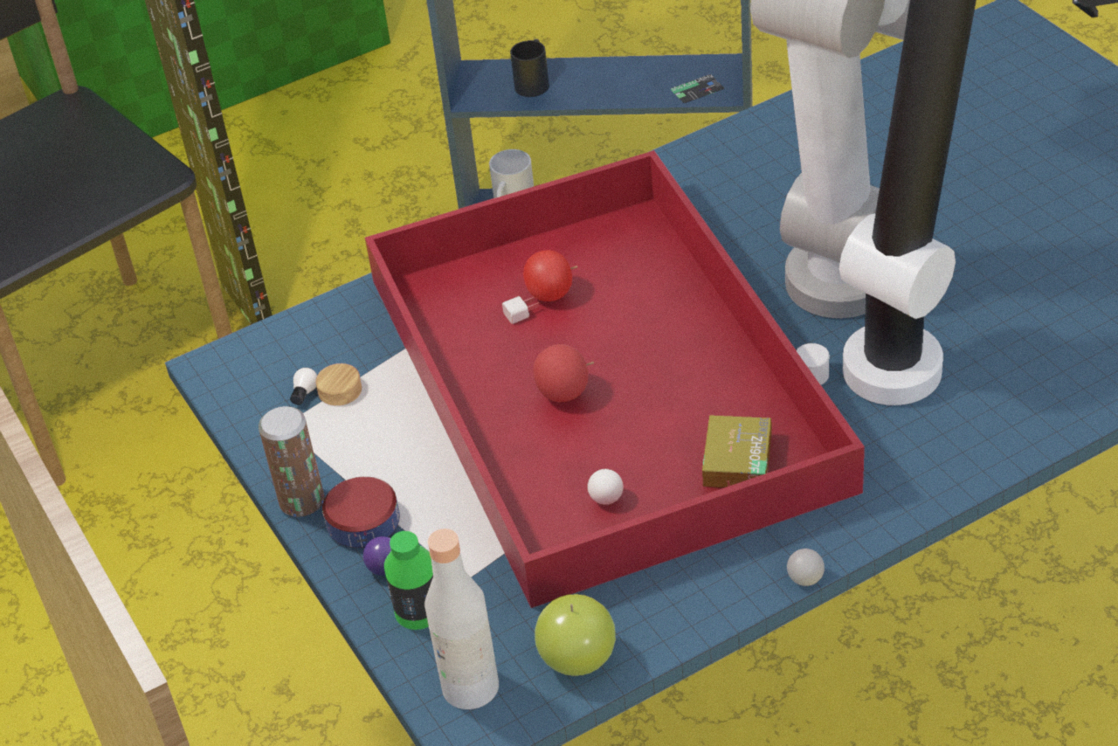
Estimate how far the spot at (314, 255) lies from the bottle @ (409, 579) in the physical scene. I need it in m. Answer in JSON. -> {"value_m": 1.89}
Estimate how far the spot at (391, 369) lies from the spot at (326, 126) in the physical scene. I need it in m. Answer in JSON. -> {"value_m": 1.86}
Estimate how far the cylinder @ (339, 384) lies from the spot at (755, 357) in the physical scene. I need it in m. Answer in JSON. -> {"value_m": 0.51}
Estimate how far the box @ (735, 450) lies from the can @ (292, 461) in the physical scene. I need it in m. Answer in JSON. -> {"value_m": 0.50}
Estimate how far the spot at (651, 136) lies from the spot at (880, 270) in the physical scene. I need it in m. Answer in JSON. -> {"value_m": 1.91}
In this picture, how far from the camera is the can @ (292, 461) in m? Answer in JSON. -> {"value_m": 2.18}
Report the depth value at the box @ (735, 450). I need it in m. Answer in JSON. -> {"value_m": 2.22}
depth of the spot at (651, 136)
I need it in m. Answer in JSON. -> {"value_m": 4.04}
